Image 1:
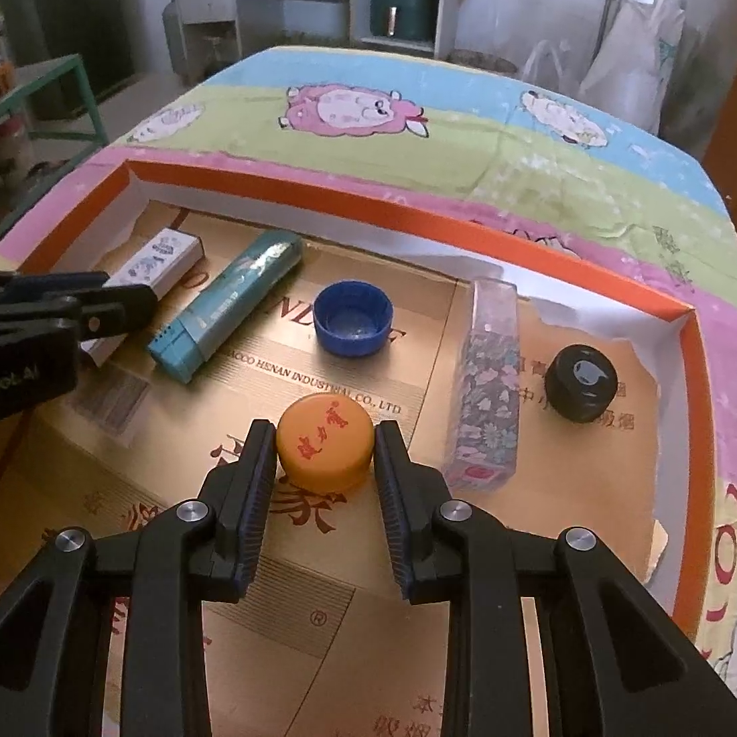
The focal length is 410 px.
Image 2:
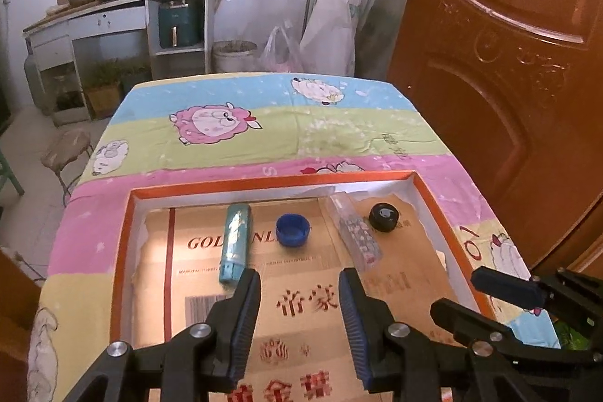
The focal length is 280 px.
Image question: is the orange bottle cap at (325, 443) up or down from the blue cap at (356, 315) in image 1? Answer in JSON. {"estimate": "down"}
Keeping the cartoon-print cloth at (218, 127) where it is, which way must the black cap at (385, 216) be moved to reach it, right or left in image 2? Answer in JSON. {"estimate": "left"}
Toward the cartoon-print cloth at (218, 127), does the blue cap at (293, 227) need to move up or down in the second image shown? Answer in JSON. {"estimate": "up"}
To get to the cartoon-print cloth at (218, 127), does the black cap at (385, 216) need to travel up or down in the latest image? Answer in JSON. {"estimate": "up"}
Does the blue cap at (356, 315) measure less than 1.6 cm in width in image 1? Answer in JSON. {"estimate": false}
